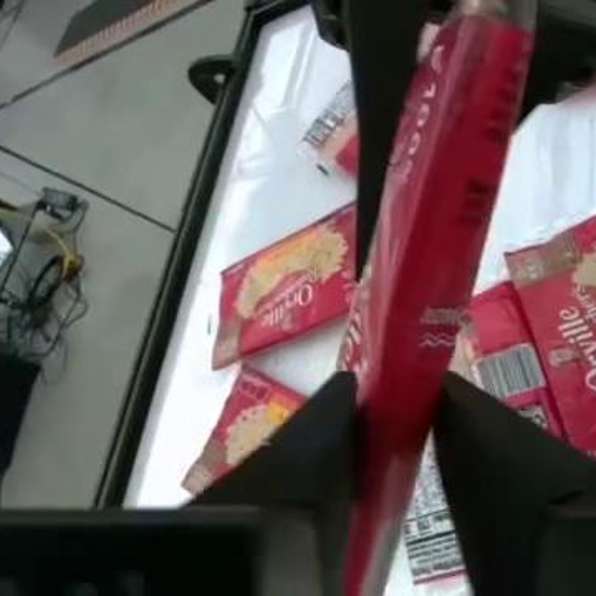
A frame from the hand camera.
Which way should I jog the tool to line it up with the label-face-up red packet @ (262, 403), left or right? left
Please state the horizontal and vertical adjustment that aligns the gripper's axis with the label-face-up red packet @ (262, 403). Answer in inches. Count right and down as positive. [-3.1, 6.0]
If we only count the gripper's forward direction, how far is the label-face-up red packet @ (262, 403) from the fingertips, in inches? 10.0
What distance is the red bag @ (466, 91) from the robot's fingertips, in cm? 5.9
